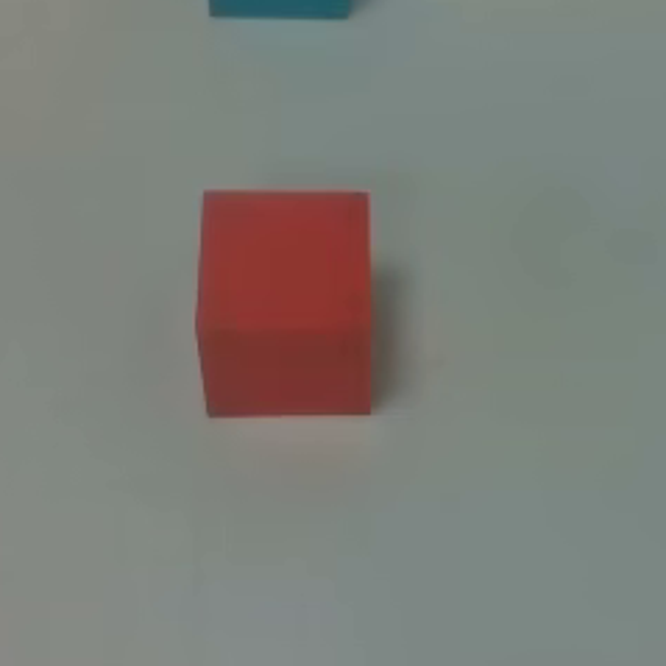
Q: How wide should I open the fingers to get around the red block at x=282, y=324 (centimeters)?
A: 3.9 centimeters
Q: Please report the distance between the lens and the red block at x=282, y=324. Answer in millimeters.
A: 388 millimeters
